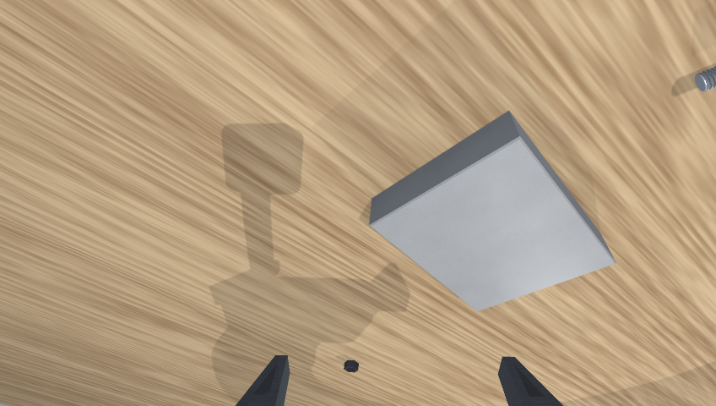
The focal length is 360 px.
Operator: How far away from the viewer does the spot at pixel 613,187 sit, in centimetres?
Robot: The spot at pixel 613,187 sits about 19.4 cm away.
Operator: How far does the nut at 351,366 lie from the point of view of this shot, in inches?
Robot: Estimated at 14.3 in.
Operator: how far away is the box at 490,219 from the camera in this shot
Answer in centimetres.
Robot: 18.6 cm, roughly.
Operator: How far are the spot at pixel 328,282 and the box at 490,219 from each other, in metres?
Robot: About 0.140 m.
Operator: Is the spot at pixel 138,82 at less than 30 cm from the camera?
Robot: Yes.
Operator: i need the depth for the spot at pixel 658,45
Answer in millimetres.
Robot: Roughly 145 mm.
